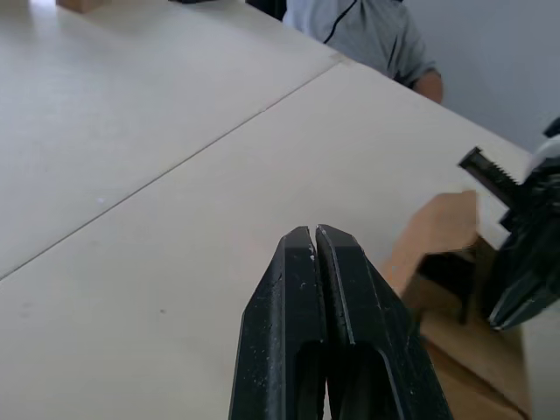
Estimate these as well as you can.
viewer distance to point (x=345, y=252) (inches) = 2.9
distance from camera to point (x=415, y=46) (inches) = 35.2
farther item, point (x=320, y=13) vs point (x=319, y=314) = point (x=320, y=13)
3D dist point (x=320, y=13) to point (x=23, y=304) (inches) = 34.4
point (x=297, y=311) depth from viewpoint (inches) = 2.4
